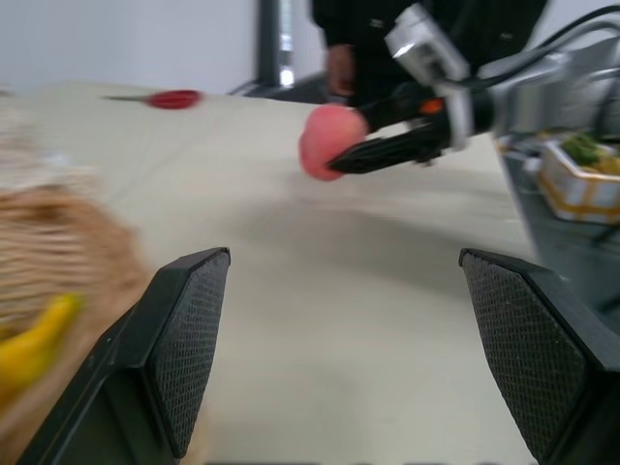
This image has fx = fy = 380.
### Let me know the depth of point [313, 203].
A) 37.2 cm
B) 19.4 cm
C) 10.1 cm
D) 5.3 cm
A

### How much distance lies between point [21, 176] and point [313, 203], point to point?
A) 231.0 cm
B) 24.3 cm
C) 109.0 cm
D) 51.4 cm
B

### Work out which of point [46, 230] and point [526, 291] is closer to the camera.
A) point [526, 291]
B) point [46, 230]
A

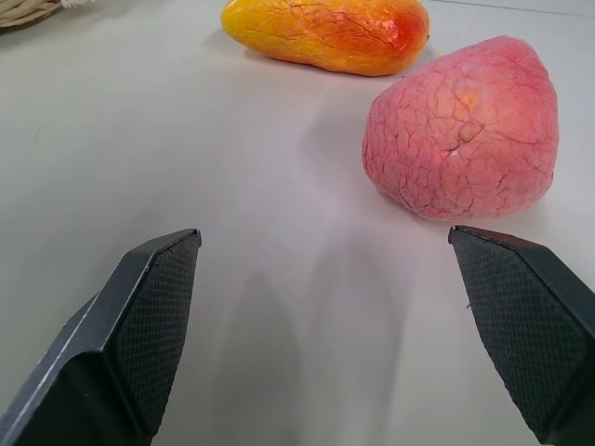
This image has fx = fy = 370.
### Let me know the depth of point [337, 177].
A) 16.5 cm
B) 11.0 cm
A

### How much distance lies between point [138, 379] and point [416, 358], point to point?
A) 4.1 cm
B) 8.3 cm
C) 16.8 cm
B

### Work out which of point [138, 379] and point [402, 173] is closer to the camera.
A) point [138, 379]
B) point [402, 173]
A

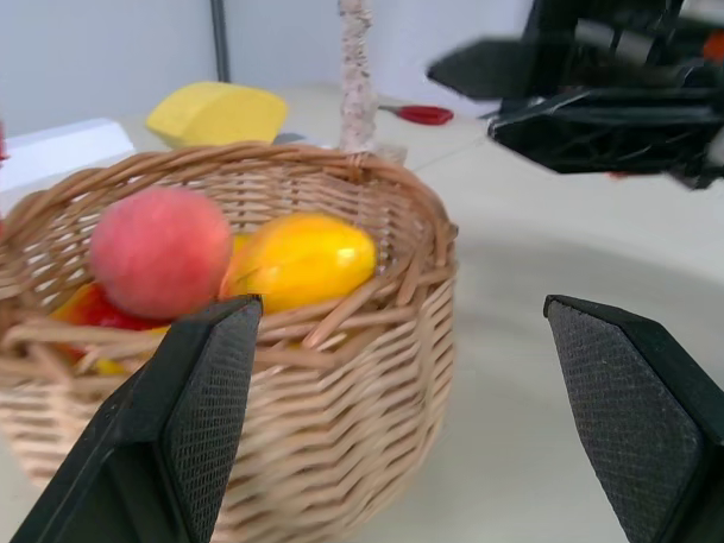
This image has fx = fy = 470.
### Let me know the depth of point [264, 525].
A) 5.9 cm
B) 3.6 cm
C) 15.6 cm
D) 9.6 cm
C

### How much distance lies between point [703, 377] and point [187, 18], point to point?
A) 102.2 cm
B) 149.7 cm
A

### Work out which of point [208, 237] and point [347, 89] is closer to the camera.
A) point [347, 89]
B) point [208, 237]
B

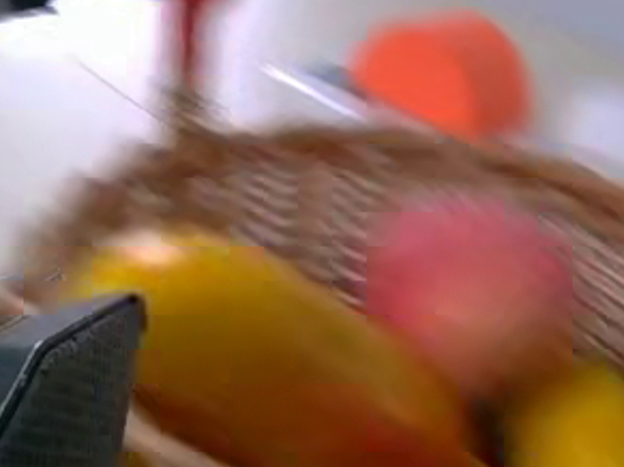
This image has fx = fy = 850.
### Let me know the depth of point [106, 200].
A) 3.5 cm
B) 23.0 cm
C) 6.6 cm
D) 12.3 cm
B

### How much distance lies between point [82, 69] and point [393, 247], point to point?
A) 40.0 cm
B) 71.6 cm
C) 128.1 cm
A

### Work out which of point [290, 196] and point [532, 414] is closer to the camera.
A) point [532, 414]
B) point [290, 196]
A

